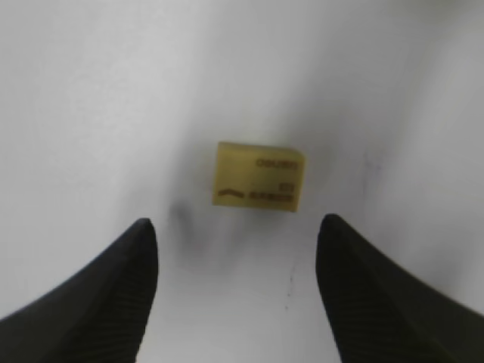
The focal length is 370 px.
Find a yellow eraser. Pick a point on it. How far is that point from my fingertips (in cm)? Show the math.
Where the fingertips would meet: at (239, 245), depth: about 12.1 cm
Yellow eraser: at (255, 177), depth: about 12.9 cm
Forward = object depth - fingertip depth = 12.9 - 12.1 = 0.8 cm
Right of the fingertips: about 0.6 cm
Down from the fingertips: about -2.2 cm
Total distance = sqrt(forward^2 + right^2 + down^2) = sqrt(0.8^2 + 0.6^2 + (-2.2)^2) = 2.4 cm
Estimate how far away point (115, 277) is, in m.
0.08
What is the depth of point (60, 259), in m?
0.14
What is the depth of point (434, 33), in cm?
12.9
